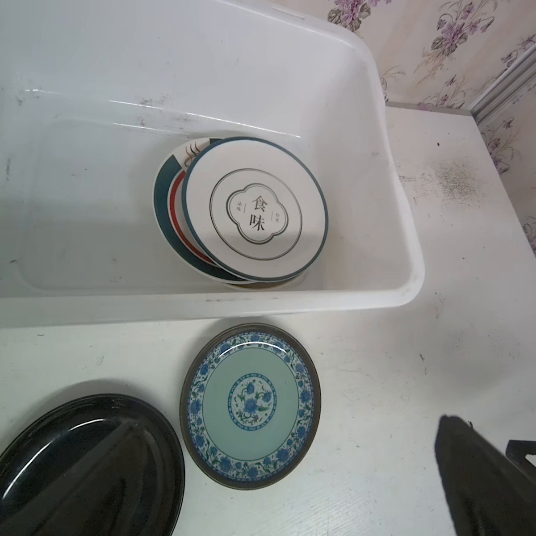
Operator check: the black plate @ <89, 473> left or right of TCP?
left
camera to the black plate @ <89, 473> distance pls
71 millimetres
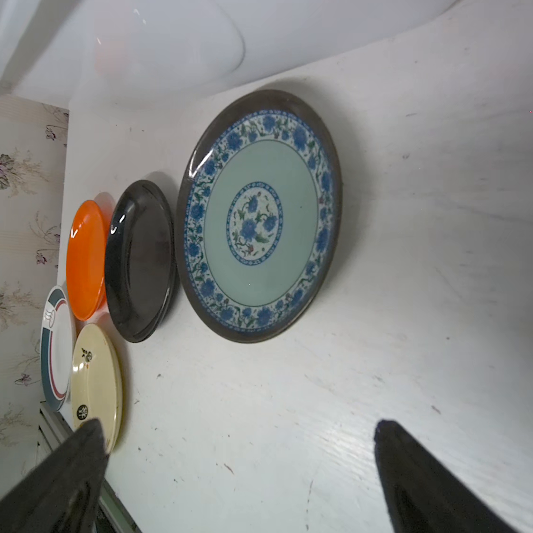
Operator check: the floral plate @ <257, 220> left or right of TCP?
right
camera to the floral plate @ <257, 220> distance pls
220 millimetres
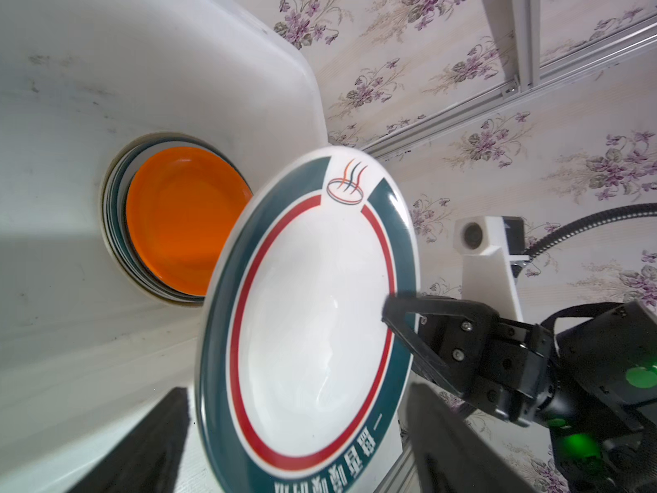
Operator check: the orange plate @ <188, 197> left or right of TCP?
left
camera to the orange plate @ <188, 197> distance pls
298 millimetres
